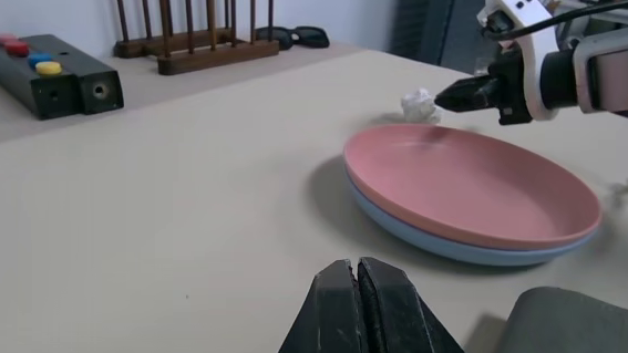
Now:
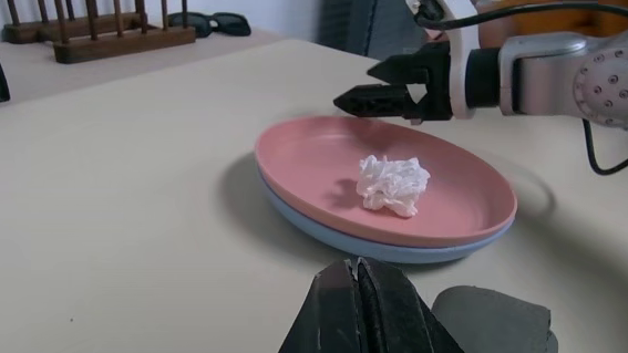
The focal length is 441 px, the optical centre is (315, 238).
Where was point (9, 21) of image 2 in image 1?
[120, 38]
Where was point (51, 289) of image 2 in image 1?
[170, 269]
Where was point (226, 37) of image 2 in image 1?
[306, 48]
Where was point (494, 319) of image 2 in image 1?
[580, 317]
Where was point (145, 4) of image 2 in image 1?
[236, 21]
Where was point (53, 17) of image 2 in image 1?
[158, 33]
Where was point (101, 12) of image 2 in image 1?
[196, 28]
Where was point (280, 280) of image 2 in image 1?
hidden
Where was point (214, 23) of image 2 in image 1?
[295, 36]
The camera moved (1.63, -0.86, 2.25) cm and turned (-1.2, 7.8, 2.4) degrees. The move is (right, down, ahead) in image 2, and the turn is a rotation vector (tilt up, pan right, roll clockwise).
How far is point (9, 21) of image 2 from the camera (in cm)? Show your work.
Same point in image 1: (120, 38)
Lens distortion: too large to triangulate
Depth ≈ 55.3 cm
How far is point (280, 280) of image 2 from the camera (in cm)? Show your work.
Same point in image 1: hidden, so can't triangulate
Depth ≈ 24.9 cm
